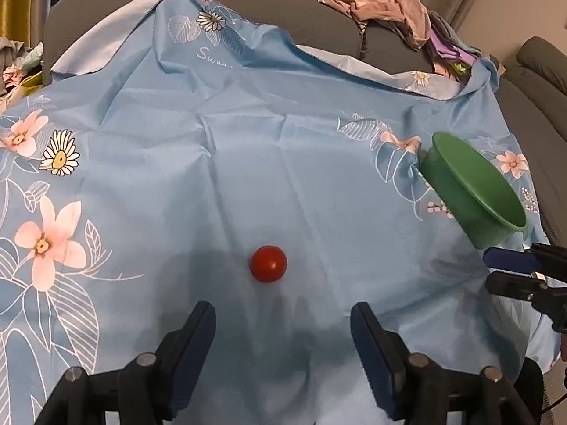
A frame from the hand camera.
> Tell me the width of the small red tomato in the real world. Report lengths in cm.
3.0
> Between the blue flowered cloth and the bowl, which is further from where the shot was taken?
bowl
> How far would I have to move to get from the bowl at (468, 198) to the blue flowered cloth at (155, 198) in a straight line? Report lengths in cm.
35.1
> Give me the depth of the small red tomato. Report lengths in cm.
20.1
